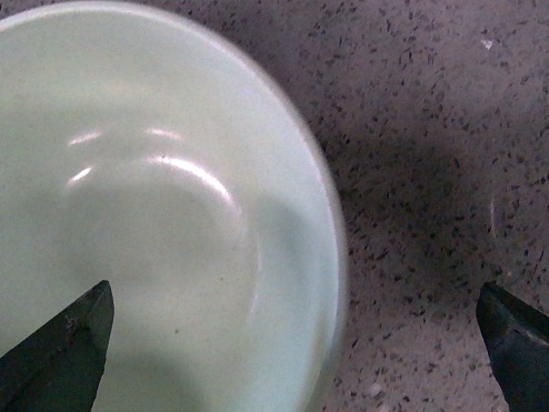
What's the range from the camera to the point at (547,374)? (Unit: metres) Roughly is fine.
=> 0.08
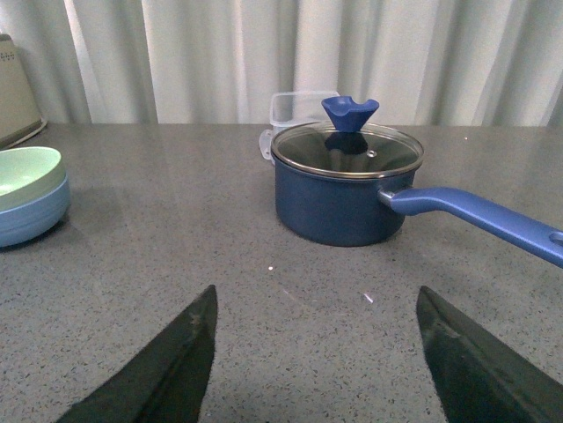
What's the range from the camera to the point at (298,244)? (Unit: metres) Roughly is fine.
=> 0.39
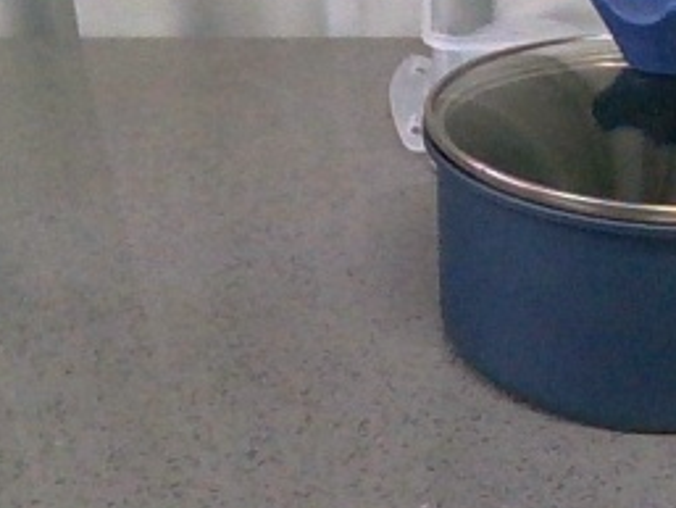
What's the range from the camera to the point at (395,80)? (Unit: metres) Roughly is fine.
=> 0.65
